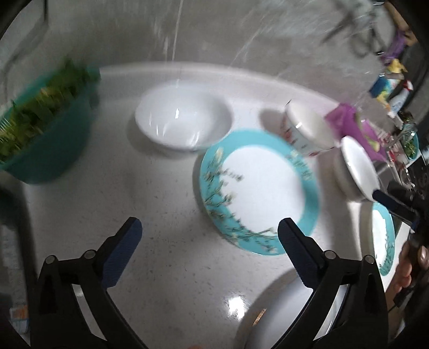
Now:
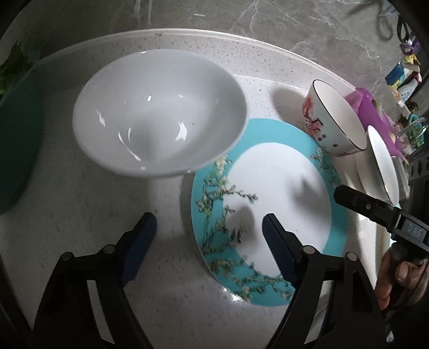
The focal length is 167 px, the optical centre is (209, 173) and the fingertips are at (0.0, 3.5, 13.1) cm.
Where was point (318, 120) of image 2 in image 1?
[290, 129]
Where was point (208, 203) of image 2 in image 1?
[210, 177]
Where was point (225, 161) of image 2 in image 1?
[222, 154]
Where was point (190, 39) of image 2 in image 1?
[202, 72]
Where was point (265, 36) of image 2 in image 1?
[256, 68]
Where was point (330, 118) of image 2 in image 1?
[297, 127]
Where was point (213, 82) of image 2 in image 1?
[215, 104]
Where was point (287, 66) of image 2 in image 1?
[273, 90]
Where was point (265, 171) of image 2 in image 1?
[249, 162]
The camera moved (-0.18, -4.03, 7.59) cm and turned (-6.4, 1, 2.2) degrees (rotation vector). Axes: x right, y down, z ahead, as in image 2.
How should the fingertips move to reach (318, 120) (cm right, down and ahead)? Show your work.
Match in image 1: (290, 129)
Lens distortion: too large to triangulate
Depth ~ 16.7 cm
Right of the camera ~ 13.5 cm
Down from the camera ~ -6.6 cm
Offset = (right, down, depth) - fingertips = (13.5, -6.6, 16.7) - (0.0, 3.5, 13.1) = (13.5, -10.1, 3.6) cm
Would the fingertips close on that exact spot? no
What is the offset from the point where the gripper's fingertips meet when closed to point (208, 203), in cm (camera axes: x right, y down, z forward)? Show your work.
Match in image 1: (210, 177)
Lens distortion: small
Without the rotation = (210, 177) rotated by (6.4, -1, -2.2) degrees = (207, 158)
Disparity in y = 158 - 203 = -45 px
Pixels from centre = 158 - 173 = -15 px
Depth = (focal length * move down - pixels from centre * move ahead) / disparity = (167 * (-4.03) - (-15) * 7.59) / (-45) = (-673.01 - (-113.85)) / (-45) = -559.16 / (-45) = 12.4 cm
Right of the camera = (x - centre x) * depth / focal length = (208 - 209) * 12.4 / 167 = -0.1 cm
Down from the camera = (y - centre y) * depth / focal length = (203 - 173) * 12.4 / 167 = 2.2 cm
Offset = (right, down, depth) - fingertips = (-0.1, 2.2, 12.4) - (0.0, 3.5, 13.1) = (-0.1, -1.3, -0.7) cm
Would the fingertips close on that exact spot? maybe
